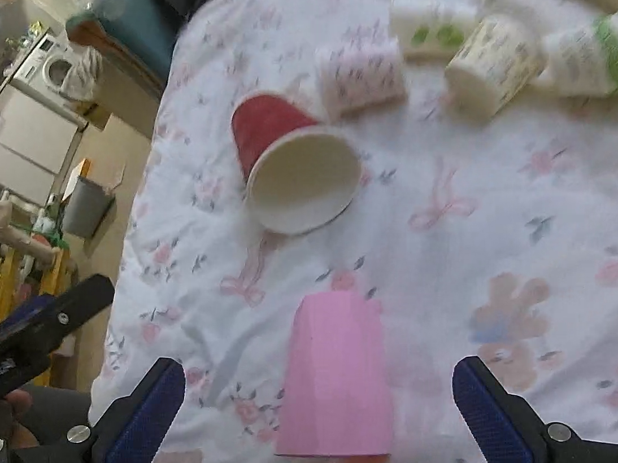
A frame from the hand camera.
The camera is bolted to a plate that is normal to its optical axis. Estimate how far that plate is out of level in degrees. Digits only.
39

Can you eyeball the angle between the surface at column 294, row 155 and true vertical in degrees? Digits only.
11

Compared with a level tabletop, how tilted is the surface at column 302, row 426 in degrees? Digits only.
26

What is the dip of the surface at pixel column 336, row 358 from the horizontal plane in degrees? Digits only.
31

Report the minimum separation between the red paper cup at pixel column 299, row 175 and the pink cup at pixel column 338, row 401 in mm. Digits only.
71

